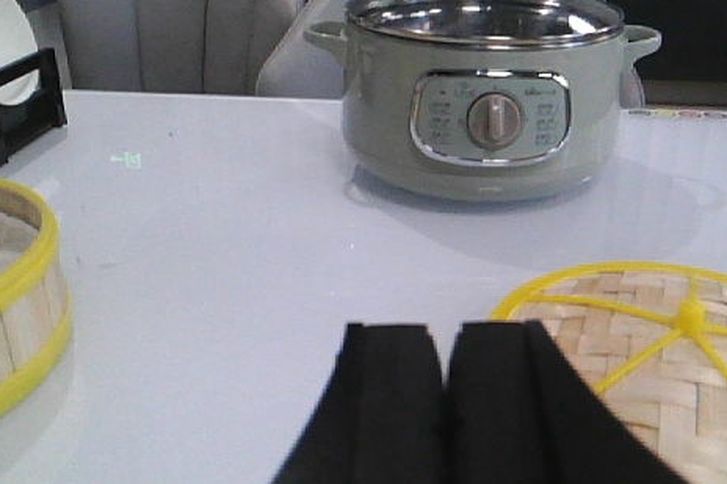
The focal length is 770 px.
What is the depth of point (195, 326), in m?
0.467
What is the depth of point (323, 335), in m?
0.462
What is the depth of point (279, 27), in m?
1.377
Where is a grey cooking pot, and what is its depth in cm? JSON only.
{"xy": [481, 79], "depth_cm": 56.4}
